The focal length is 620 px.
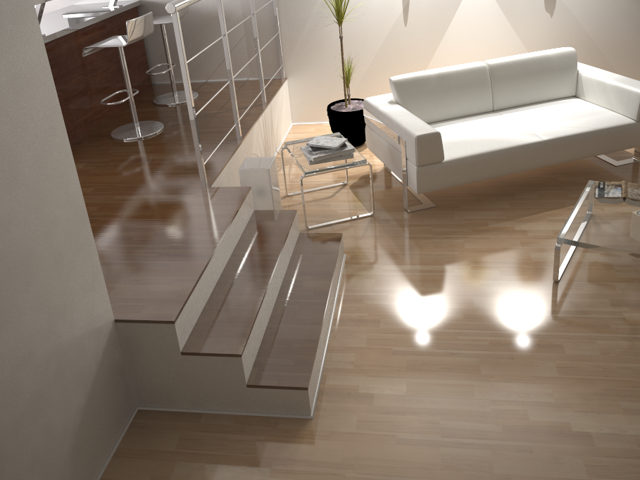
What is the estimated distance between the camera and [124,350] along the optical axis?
2573mm

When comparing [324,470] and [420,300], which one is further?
[420,300]

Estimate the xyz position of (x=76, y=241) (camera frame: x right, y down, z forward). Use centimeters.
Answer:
(-86, 0, 220)

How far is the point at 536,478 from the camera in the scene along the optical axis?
2.28 meters

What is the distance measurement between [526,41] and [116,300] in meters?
4.00

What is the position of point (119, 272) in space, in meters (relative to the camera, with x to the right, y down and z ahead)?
(-0.90, 0.14, 2.80)

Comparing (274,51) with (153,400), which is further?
(274,51)

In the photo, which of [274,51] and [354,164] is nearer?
[354,164]

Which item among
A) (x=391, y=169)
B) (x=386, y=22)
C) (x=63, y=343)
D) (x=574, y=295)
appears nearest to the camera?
(x=63, y=343)

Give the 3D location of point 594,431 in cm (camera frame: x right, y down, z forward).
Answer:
(101, 70, 242)

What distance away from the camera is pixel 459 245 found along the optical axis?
11.8ft

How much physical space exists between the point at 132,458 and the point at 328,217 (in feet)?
6.51

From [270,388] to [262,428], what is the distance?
156mm

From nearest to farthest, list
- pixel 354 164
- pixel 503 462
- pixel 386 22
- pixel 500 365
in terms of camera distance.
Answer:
pixel 503 462 < pixel 500 365 < pixel 354 164 < pixel 386 22

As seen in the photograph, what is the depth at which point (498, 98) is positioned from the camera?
4.34 m

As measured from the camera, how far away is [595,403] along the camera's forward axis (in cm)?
253

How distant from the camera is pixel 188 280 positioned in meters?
2.70

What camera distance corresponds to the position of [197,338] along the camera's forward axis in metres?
2.59

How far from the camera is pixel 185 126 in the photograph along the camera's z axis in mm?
4509

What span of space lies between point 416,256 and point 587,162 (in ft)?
5.72

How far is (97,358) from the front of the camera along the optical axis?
93.8 inches

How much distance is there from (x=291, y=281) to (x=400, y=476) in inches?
44.2

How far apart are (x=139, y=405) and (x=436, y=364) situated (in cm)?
128
